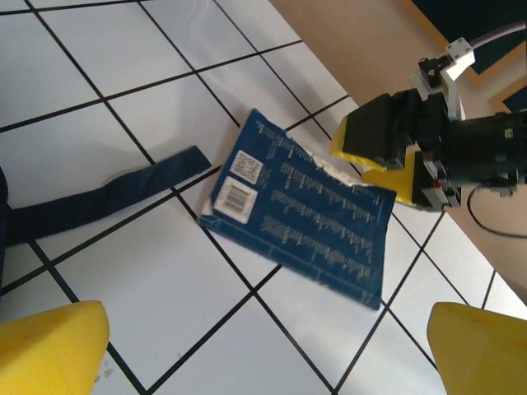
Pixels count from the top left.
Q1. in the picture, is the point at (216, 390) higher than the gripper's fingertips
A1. no

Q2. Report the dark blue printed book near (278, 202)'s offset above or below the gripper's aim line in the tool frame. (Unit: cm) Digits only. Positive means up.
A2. -6.1

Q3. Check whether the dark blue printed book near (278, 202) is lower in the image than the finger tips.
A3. no

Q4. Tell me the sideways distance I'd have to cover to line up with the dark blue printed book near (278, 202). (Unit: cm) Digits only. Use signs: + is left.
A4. -1.3

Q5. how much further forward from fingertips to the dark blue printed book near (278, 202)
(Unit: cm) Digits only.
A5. 19.5

